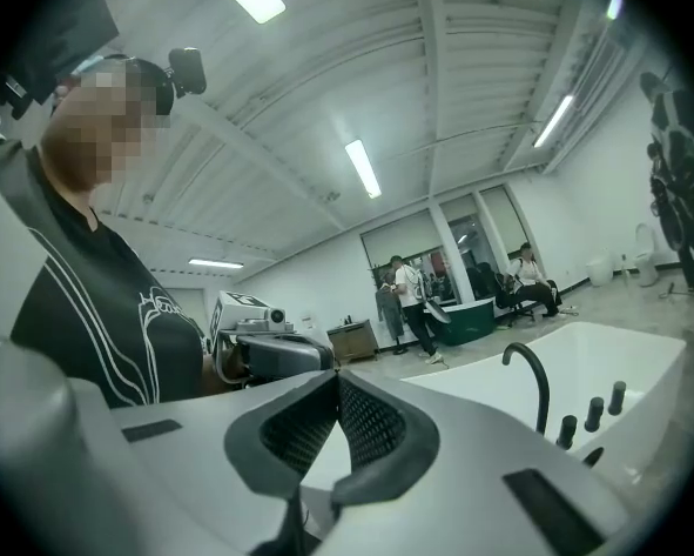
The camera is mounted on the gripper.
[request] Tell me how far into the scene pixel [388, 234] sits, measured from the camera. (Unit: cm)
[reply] 355.4 cm
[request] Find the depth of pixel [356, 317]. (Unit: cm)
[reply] 358.6 cm
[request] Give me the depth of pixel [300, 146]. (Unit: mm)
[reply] 1625 mm
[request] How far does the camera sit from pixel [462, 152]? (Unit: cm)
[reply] 216.8 cm
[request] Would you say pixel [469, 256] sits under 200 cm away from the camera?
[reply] No
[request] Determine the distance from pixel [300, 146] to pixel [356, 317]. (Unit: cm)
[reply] 305.7 cm
